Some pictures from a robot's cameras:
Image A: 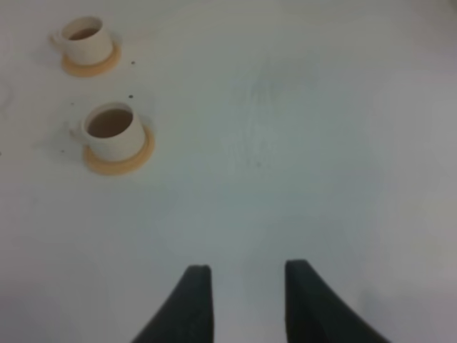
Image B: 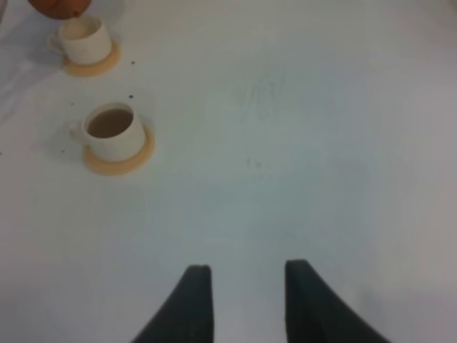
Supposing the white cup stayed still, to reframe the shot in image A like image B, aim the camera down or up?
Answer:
up
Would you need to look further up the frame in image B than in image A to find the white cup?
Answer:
no
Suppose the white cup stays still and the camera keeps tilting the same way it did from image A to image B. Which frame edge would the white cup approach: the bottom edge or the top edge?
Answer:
the bottom edge
